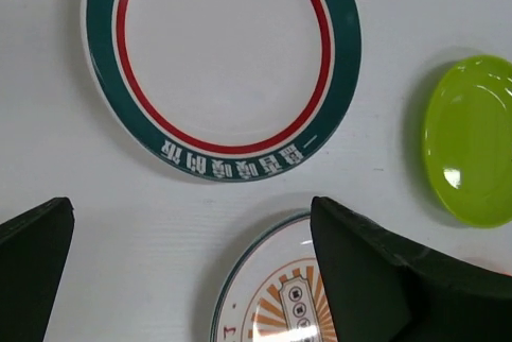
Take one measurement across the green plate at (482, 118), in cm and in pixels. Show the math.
Actual size ≈ 15.0 cm
Opposite edges: (481, 55), (481, 226)
Apparent size = 226 − 55 = 171 px
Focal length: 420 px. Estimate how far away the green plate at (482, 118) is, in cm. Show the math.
Depth = focal length × actual size / apparent size = 420 × 15.0 / 171 = 36.8 cm
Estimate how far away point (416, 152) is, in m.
0.353
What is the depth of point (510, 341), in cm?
5.4
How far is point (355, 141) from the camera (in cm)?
33.2
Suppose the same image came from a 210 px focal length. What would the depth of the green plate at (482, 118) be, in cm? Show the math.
Depth = focal length × actual size / apparent size = 210 × 15.0 / 171 = 18.4 cm
